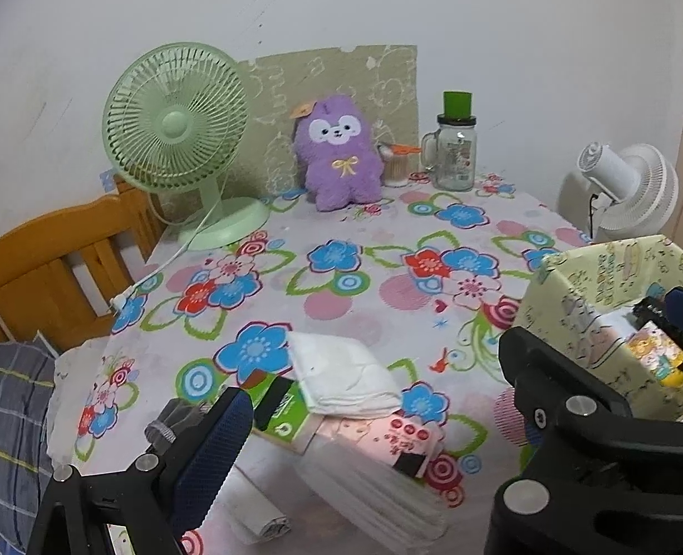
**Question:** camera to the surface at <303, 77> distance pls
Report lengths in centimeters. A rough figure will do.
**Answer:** It's about 57 cm away.

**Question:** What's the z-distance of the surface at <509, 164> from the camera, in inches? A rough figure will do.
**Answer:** 29 in.

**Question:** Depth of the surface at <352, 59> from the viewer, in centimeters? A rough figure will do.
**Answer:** 57 cm.

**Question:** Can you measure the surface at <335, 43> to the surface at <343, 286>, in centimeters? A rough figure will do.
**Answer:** Roughly 48 cm.

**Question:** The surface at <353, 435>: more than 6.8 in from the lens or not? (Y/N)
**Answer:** Y.

